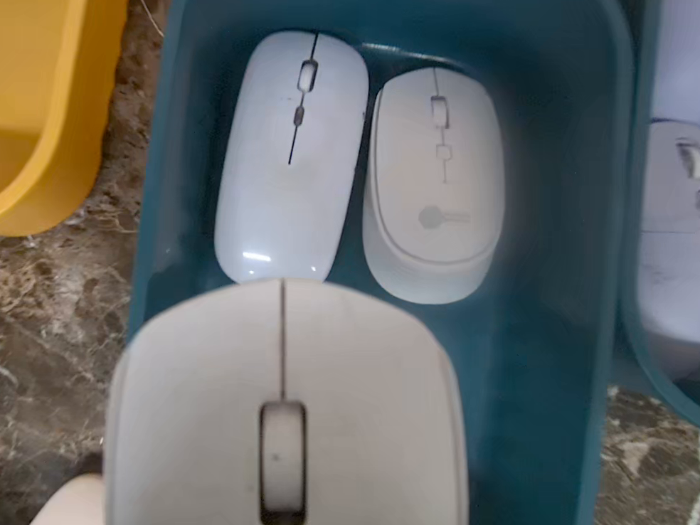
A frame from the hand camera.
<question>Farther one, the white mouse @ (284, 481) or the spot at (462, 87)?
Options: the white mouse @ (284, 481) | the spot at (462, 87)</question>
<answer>the spot at (462, 87)</answer>
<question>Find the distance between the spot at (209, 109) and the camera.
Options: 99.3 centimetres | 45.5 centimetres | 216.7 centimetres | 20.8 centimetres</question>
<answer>20.8 centimetres</answer>
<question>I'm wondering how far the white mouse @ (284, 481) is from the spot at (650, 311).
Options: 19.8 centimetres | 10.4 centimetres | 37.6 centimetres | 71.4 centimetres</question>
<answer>19.8 centimetres</answer>
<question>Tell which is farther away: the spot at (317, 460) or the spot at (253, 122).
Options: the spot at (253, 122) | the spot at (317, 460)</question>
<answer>the spot at (253, 122)</answer>
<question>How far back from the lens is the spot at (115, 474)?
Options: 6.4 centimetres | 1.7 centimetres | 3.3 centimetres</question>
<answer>6.4 centimetres</answer>
